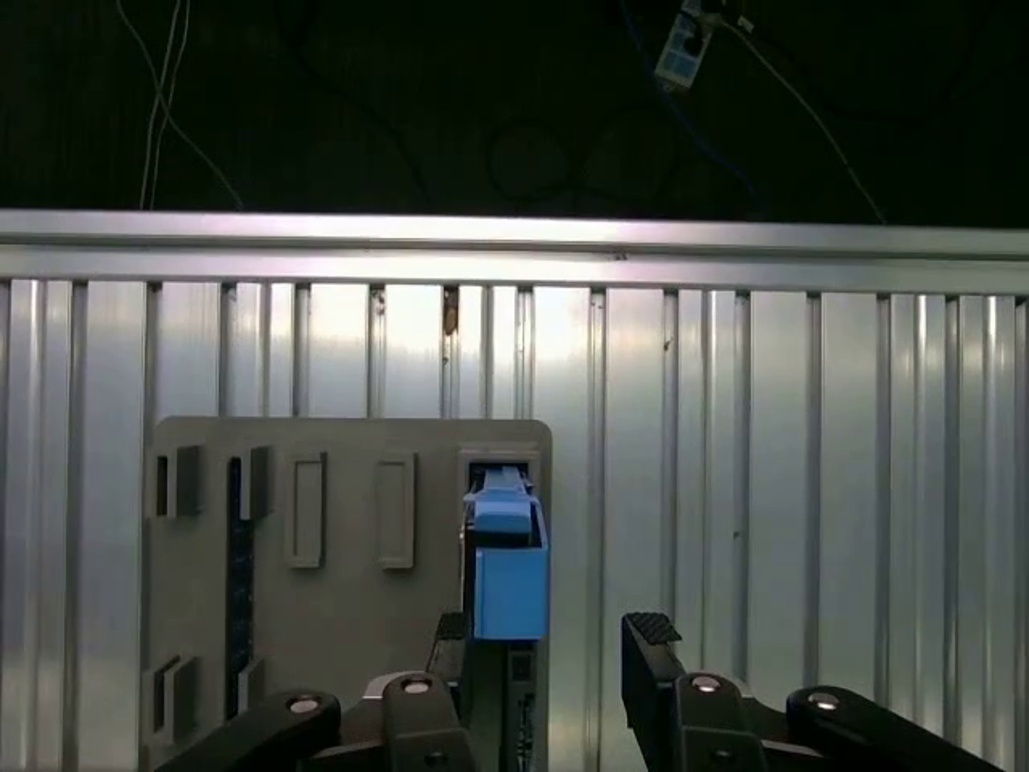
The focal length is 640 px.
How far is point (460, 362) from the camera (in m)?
0.346
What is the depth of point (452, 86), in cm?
119.9
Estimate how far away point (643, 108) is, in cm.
120.3
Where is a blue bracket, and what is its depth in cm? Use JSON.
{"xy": [512, 571], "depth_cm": 18.4}
